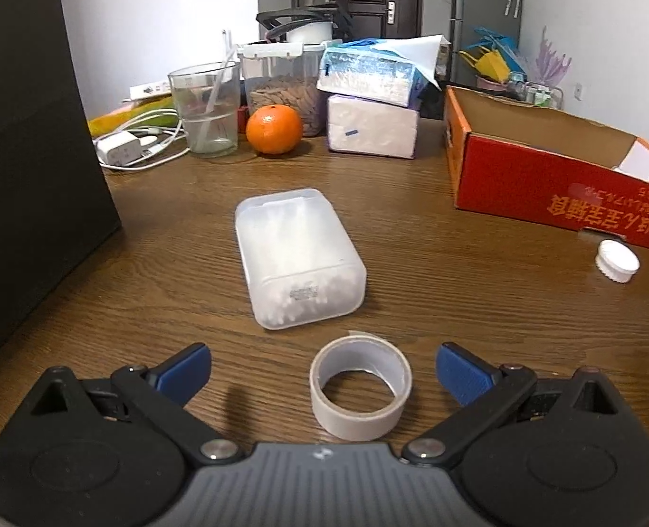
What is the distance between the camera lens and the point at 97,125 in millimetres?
465

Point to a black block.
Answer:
(18, 132)

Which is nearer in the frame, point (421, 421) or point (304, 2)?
point (421, 421)

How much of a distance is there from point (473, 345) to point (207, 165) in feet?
1.085

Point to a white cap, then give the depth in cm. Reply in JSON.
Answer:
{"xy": [617, 261], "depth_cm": 21.8}

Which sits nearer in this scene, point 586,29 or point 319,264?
point 319,264

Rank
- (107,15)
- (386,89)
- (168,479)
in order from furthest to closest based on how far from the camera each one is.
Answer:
(107,15), (386,89), (168,479)

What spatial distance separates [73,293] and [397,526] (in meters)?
0.268

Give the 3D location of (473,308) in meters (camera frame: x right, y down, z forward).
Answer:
(0.094, 0.029, 0.209)

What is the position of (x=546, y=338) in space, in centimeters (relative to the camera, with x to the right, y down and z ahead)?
(13.8, 4.7, 18.6)

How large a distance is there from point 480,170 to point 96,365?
31.2cm

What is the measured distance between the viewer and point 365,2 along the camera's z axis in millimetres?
3549

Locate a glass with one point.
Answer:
(206, 108)

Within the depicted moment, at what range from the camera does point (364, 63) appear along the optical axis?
32.7 cm

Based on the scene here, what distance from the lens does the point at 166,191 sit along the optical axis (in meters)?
0.335

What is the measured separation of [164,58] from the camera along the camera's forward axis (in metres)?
2.342

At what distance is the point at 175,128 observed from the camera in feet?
1.545

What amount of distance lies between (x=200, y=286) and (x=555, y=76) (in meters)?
2.288

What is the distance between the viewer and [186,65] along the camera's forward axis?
93.31 inches

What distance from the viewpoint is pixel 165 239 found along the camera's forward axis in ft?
0.884
